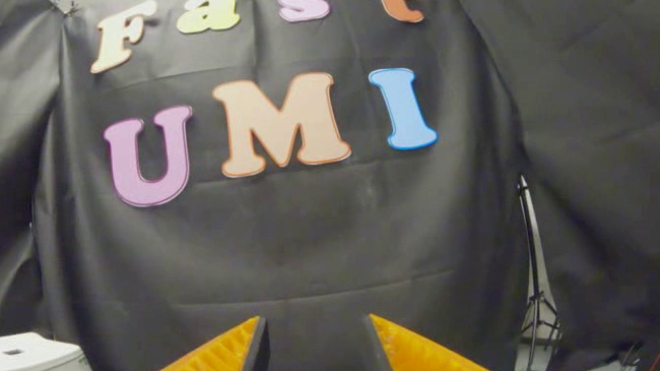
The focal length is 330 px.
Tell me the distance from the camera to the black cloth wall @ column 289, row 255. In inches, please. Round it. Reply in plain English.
Approximately 31 inches.

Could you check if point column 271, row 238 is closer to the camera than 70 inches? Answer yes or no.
yes

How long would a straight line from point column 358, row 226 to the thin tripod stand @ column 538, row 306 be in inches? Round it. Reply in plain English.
~31 inches

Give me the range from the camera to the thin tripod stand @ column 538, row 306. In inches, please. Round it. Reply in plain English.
It's roughly 37 inches from the lens.

